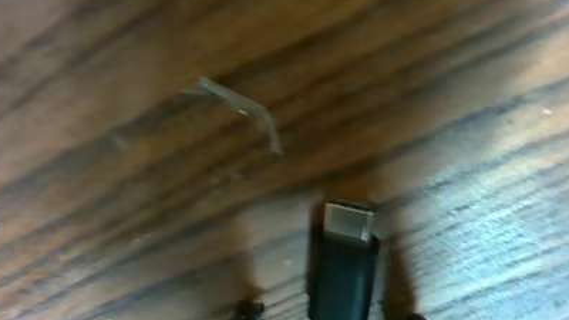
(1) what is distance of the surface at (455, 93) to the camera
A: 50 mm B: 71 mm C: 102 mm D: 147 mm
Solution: B: 71 mm
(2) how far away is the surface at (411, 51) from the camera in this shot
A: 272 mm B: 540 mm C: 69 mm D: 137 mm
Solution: C: 69 mm
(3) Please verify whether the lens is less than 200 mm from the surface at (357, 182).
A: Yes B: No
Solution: A: Yes
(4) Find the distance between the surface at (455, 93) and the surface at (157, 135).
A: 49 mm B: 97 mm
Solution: A: 49 mm
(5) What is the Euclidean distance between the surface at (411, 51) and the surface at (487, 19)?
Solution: 12 mm
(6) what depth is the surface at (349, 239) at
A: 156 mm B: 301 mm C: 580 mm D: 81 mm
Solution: D: 81 mm
